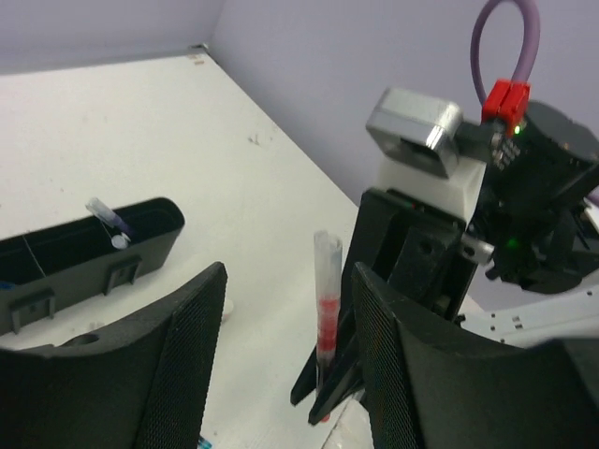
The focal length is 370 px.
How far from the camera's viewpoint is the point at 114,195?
0.518 metres

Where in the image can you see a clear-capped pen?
(108, 218)

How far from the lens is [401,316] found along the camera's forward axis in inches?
3.59

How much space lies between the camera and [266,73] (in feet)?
2.737

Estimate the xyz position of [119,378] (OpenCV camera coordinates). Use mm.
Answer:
(-33, 27, 64)

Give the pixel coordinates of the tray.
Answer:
[94, 253]

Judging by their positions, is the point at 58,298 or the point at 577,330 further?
the point at 577,330

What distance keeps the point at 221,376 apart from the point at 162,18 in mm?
689

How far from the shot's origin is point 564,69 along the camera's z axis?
0.547 metres

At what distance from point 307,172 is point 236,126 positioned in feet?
0.570

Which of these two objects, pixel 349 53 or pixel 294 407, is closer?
pixel 294 407

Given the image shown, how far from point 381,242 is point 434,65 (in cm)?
56.5

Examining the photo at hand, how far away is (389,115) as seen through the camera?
173 millimetres

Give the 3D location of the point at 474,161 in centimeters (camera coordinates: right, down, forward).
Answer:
(8.3, -3.3, 17.9)

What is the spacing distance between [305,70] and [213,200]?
14.62 inches

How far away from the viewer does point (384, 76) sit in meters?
0.698

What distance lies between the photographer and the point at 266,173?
70.9cm

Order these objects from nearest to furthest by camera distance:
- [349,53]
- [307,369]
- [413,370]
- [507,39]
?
[413,370], [307,369], [507,39], [349,53]

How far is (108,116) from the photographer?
593 mm
